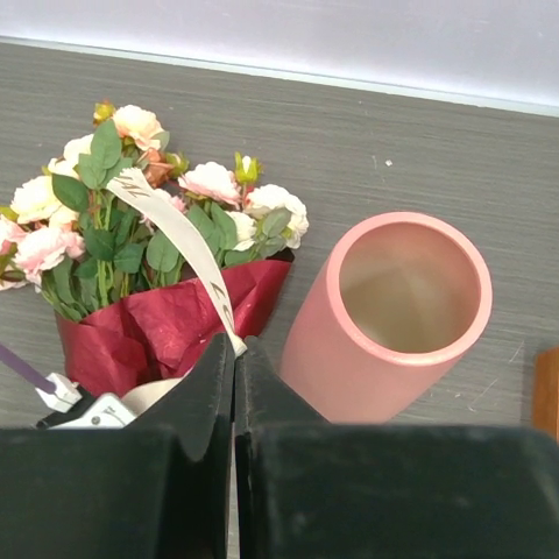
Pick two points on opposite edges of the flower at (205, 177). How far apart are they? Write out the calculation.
True span ≈ 5.9 cm
Endpoints: (186, 172), (236, 187)
Span in the image = √((236 - 186)² + (187 - 172)²) = 52 px
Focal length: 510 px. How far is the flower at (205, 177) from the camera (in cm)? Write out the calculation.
Distance from the camera = focal length · true span / span in the image = 510 · 5.9 / 52 = 57.9 cm
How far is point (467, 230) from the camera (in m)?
0.577
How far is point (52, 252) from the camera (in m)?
0.499
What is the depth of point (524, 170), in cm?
60.1
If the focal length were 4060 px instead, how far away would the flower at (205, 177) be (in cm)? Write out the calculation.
Distance from the camera = focal length · true span / span in the image = 4060 · 5.9 / 52 = 460.7 cm
